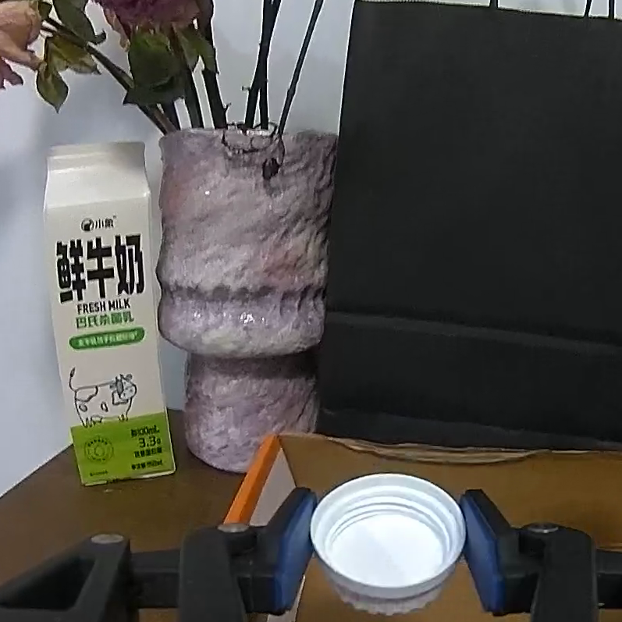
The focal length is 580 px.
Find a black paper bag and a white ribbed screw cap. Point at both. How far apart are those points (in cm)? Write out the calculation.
Black paper bag: pixel (542, 222), depth: about 32.2 cm
White ribbed screw cap: pixel (387, 534), depth: about 13.0 cm
Offset in the image plane: about 14.8 cm
Depth offset = 32.2 - 13.0 = 19.2 cm
Straight-line distance = sqrt(offset in the image plane^2 + depth offset^2) = sqrt(14.8^2 + 19.2^2) = 24.2 cm
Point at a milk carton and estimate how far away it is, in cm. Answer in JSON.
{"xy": [104, 316], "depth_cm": 34.3}
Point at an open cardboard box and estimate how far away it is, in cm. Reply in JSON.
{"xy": [588, 488], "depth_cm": 32.4}
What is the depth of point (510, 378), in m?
0.35
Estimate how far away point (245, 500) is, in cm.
25.0
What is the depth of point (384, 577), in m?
0.12
